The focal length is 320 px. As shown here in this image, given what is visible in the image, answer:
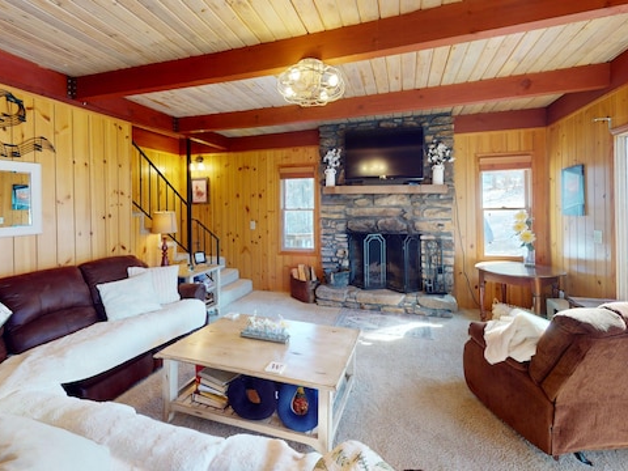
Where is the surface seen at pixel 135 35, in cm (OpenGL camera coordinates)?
(-127, 142, -229)

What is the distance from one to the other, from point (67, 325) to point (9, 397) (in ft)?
3.62

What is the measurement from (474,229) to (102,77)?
15.1ft

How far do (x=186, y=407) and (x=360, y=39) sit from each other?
263cm

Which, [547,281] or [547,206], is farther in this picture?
[547,206]

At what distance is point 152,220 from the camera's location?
13.3 feet

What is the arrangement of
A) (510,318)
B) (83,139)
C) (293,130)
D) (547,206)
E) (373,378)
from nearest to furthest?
(510,318) → (373,378) → (83,139) → (547,206) → (293,130)

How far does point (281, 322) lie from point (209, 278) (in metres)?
2.38

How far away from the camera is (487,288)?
4.36 metres

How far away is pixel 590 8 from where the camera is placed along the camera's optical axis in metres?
1.71

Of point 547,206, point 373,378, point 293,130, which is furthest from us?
point 293,130

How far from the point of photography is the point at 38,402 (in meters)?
1.30

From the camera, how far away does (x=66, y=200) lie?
313 cm

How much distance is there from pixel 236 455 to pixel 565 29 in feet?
10.5

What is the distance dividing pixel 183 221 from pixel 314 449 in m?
4.81

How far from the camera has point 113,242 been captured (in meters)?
3.66

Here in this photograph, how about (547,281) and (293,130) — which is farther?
(293,130)

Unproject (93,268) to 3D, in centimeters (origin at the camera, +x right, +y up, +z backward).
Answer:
(-208, -32, -304)

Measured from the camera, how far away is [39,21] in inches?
82.8

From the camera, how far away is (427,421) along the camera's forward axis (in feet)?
6.79

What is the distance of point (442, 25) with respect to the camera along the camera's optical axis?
76.9 inches

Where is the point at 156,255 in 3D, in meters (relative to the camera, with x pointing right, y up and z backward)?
(-2.24, -0.29, -4.58)

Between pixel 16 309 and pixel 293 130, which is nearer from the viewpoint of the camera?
pixel 16 309
